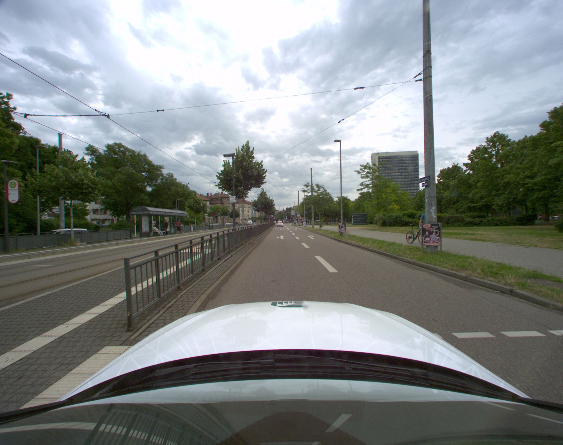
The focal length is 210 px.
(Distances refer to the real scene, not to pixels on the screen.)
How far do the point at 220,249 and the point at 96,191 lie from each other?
11.8 metres

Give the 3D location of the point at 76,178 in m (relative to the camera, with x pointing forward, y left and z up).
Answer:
(13.03, 12.89, 2.64)

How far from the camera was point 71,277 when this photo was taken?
620cm

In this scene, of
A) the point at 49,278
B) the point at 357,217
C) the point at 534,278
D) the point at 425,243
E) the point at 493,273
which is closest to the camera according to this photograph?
the point at 534,278

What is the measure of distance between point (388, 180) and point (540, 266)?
69.7 ft

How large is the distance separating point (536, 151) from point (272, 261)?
32.9m

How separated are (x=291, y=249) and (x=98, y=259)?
28.9 ft

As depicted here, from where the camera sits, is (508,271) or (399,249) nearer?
(508,271)

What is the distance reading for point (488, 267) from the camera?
565cm

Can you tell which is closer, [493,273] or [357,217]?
[493,273]

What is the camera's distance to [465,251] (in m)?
8.30

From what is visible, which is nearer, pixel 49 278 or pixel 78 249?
pixel 49 278

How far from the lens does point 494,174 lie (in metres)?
29.5

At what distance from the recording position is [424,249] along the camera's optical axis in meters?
8.91

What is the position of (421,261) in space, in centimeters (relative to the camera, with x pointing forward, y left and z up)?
(718, -464, -135)

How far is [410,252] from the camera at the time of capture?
8.76 meters

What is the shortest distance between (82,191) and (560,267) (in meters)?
21.4

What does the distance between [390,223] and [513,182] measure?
14.5 m

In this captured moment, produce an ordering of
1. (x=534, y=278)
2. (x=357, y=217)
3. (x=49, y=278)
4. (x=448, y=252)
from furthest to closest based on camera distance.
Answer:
(x=357, y=217), (x=448, y=252), (x=49, y=278), (x=534, y=278)

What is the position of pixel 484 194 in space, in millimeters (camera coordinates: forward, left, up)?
(31680, -29901, 3940)

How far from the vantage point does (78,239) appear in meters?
13.9

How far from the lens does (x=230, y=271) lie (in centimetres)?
592

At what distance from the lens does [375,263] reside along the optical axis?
24.2 ft
